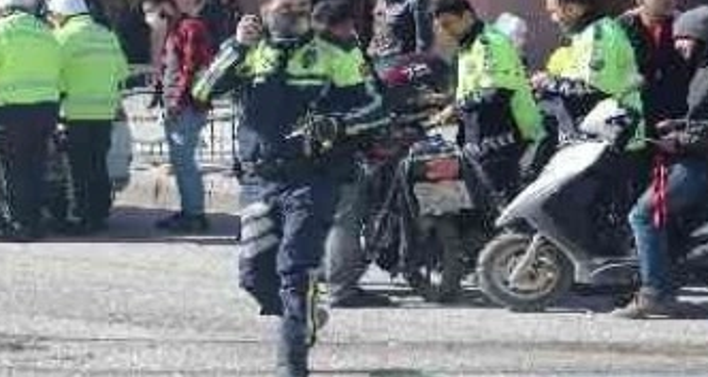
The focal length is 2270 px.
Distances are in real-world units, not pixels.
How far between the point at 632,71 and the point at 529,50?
11639mm

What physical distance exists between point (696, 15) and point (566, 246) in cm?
133

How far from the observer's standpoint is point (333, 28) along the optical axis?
10.1 m

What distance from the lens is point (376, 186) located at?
1202 cm

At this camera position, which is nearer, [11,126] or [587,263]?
[587,263]

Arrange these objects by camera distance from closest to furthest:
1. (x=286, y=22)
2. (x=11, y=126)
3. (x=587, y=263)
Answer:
(x=286, y=22) → (x=587, y=263) → (x=11, y=126)

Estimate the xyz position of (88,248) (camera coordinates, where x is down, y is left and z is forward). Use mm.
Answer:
(389, 1726, 14753)

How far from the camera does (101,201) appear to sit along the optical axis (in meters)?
15.5

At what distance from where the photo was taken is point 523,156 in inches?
478

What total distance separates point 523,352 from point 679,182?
4.26 ft

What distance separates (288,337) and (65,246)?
5.74m

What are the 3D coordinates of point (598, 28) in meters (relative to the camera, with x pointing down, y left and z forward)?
(-0.81, -1.24, 11.54)

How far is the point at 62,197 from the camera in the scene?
608 inches

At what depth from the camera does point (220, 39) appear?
1852cm

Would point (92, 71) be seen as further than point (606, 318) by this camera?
Yes

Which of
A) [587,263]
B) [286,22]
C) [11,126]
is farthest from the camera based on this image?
[11,126]

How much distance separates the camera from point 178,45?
15.4 m

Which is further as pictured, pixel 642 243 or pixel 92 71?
pixel 92 71

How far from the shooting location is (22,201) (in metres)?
14.8

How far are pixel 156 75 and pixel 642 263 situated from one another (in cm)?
674

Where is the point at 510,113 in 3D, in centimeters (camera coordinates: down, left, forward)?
(-40, -83, 1208)

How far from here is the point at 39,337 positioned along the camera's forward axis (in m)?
11.0

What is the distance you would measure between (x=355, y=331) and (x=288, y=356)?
6.00ft
